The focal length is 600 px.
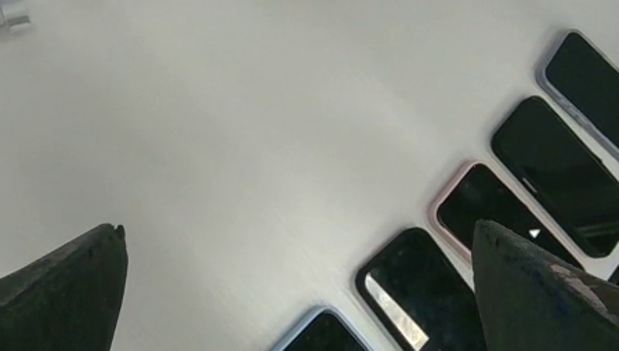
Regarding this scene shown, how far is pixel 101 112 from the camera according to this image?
1.414 ft

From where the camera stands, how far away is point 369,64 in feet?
1.67

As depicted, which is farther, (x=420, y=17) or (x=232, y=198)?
(x=420, y=17)

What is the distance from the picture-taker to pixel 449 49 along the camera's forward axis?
1.765ft

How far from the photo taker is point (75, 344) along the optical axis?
0.376 ft

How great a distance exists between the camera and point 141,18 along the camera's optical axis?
1.490ft

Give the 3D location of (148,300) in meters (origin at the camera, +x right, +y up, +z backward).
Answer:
(-0.112, -0.087, -0.417)

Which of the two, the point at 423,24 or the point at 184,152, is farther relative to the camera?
the point at 423,24

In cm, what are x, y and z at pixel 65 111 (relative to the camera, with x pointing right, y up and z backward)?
(-17.5, 4.6, -42.3)

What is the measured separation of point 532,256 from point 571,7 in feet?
1.83

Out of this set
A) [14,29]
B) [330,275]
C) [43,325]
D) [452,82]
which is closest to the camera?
[43,325]

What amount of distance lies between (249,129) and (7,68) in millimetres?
178

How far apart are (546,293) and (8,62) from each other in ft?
1.36

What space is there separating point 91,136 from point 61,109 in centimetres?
2.8

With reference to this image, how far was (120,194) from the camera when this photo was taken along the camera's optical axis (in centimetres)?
42.4

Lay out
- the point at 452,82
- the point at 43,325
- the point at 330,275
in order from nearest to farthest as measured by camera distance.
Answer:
the point at 43,325, the point at 330,275, the point at 452,82

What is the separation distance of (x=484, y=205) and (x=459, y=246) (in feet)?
0.14

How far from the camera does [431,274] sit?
48.0cm

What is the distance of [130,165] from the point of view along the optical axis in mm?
431

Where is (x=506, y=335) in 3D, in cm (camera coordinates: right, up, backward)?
(4.1, -3.3, -12.4)

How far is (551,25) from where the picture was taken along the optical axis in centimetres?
58.2

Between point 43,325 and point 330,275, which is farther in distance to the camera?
point 330,275

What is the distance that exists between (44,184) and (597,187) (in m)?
0.47
